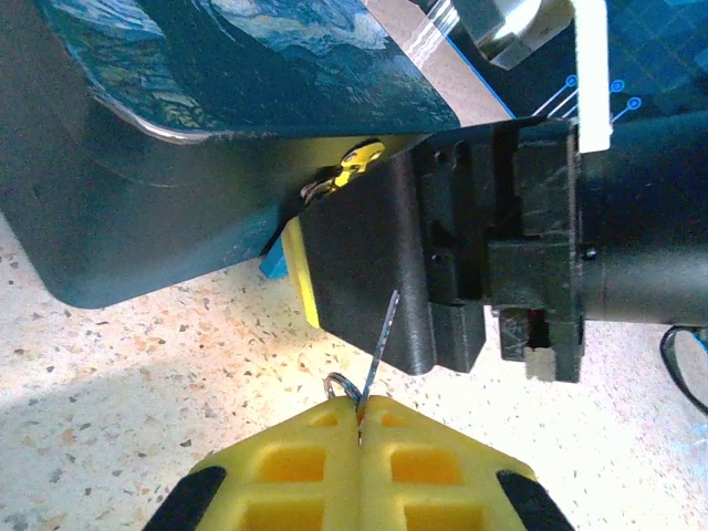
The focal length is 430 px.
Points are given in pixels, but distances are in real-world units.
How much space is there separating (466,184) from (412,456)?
6.0cm

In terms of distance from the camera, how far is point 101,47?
0.085m

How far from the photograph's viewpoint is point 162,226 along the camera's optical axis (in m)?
0.113

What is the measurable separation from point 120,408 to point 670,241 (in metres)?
0.147

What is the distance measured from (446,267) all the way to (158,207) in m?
0.072

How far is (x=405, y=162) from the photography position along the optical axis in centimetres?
10.3

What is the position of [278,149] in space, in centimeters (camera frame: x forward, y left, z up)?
(11.3, 2.0, 3.0)

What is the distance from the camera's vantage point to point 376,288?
11.5cm

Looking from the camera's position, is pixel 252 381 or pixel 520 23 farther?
pixel 252 381

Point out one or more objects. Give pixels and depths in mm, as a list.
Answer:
- key (384, 333): 108 mm
- starry-night tin (167, 166): 91 mm

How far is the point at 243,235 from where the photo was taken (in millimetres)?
150

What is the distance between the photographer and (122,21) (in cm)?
9.4

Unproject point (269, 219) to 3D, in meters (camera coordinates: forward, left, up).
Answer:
(0.152, 0.030, 0.016)

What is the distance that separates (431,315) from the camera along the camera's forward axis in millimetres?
115

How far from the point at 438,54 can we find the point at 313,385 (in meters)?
0.598

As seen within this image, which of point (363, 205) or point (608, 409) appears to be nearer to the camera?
point (363, 205)

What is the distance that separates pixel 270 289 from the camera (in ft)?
0.579

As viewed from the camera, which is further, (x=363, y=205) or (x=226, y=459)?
(x=363, y=205)
